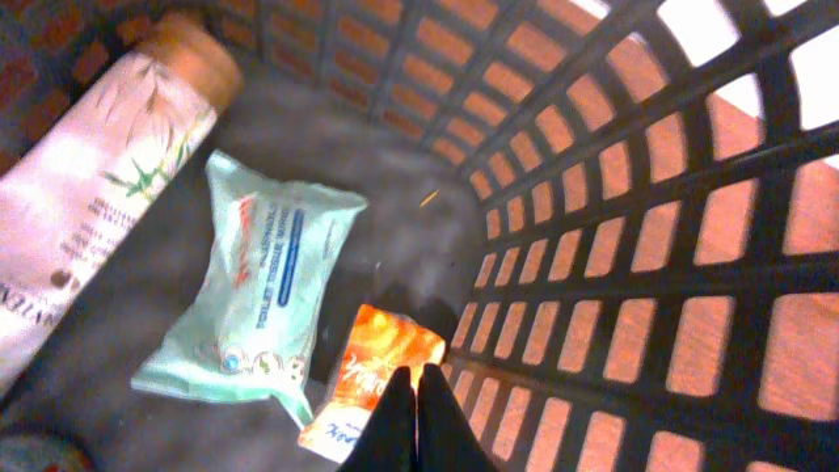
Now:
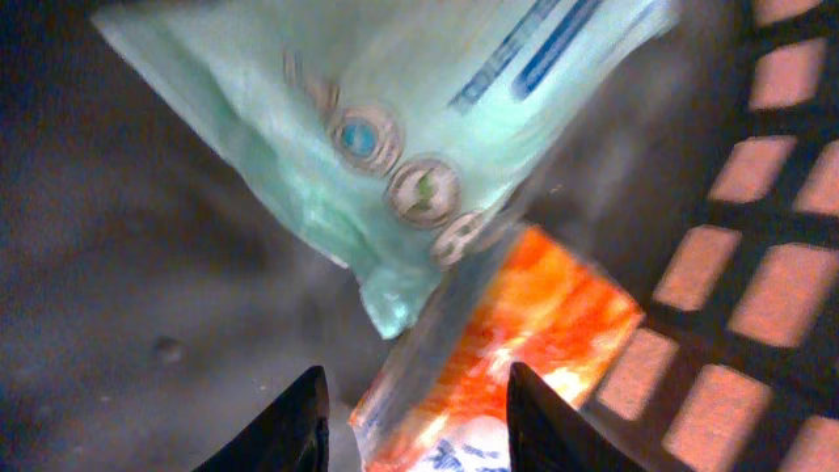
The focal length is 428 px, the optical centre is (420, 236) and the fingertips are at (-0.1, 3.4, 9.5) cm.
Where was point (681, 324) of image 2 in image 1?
[470, 359]
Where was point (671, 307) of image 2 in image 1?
[463, 349]
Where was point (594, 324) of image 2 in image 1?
[415, 349]
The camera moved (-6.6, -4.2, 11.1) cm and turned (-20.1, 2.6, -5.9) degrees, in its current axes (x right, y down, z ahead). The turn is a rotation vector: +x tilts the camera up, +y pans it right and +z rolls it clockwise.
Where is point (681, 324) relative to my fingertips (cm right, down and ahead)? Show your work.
Match in image 1: (470, 359)
Lens distortion: small
With the camera's turn undone = (470, 359) rotated by (20.1, -2.6, 5.9) degrees = (444, 209)
Parallax in x = 444 − 681 = -237 px
Pixels from centre = 444 − 420 = 24 px
Depth = (focal length × move right − pixels from centre × move ahead) ÷ parallax = (428 × (-6.6) − 24 × 11.1) ÷ (-237) = (-2824.8 − 266.4) ÷ (-237) = -3091.2 ÷ (-237) = 13.0 cm
Right of the camera = (x − centre x) × depth ÷ focal length = (681 − 420) × 13.0 ÷ 428 = 7.9 cm
Down from the camera = (y − centre y) × depth ÷ focal length = (324 − 236) × 13.0 ÷ 428 = 2.7 cm
Offset = (right, down, depth) − fingertips = (7.9, 2.7, 13.0) − (-0.1, 3.4, 9.5) = (8.0, -0.7, 3.5) cm
Would closing now pinch that exact spot? no
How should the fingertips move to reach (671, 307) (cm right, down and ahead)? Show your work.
Match in image 1: (463, 349)
Lens distortion: small
With the camera's turn undone = (463, 349) rotated by (20.1, -2.6, 5.9) degrees = (438, 199)
Parallax in x = 438 − 671 = -233 px
Pixels from centre = 438 − 420 = 18 px
Depth = (focal length × move right − pixels from centre × move ahead) ÷ parallax = (428 × (-6.6) − 18 × 11.1) ÷ (-233) = (-2824.8 − 199.8) ÷ (-233) = -3024.6 ÷ (-233) = 13.0 cm
Right of the camera = (x − centre x) × depth ÷ focal length = (671 − 420) × 13.0 ÷ 428 = 7.6 cm
Down from the camera = (y − centre y) × depth ÷ focal length = (307 − 236) × 13.0 ÷ 428 = 2.2 cm
Offset = (right, down, depth) − fingertips = (7.6, 2.2, 13.0) − (-0.1, 3.4, 9.5) = (7.7, -1.2, 3.5) cm
Would closing now pinch that exact spot? no
